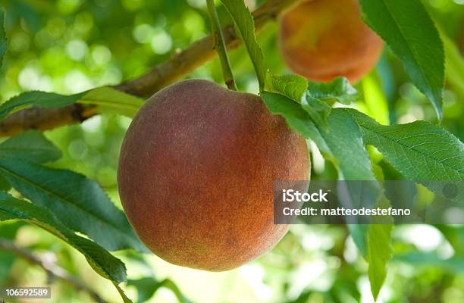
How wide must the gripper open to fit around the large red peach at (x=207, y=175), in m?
roughly 0.077 m
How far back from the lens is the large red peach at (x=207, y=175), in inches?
roughly 15.0 in
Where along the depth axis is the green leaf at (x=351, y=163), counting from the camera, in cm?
roughly 33.8 cm
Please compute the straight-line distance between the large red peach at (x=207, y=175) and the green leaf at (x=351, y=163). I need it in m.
roughly 0.069 m
